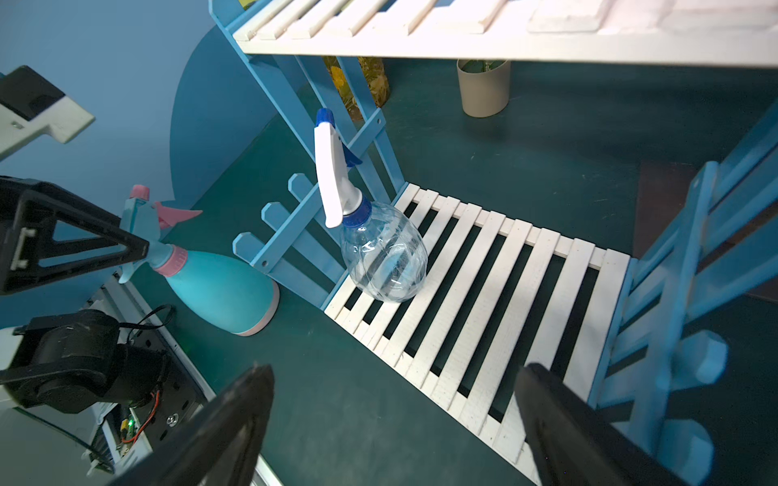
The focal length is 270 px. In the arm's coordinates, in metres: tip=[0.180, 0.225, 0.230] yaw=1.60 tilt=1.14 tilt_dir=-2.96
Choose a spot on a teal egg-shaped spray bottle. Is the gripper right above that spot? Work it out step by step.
Teal egg-shaped spray bottle: at (231, 294)
Going straight down, the gripper lands at: (460, 434)
Gap right in the image ≈ -0.256 m
Gap up in the image ≈ 0.135 m
Image right, in the arm's axes = (cos(yaw), sin(yaw)) = (cos(1.60), sin(1.60)) = (-0.029, 1.000)
Image up, in the arm's axes = (-sin(yaw), cos(yaw)) = (-1.000, -0.029)
Move = gap right × image right + gap up × image up = -0.256 × (-0.029, 1.000) + 0.135 × (-1.000, -0.029) = (-0.128, -0.260) m
New position = tip + move = (0.180, 0.225) + (-0.128, -0.260) = (0.052, -0.035) m
Distance to move = √((-0.128)² + (-0.260)²) = 0.290 m
Lined up (within 0.02 m)? 0.290 ≥ 0.02, so no
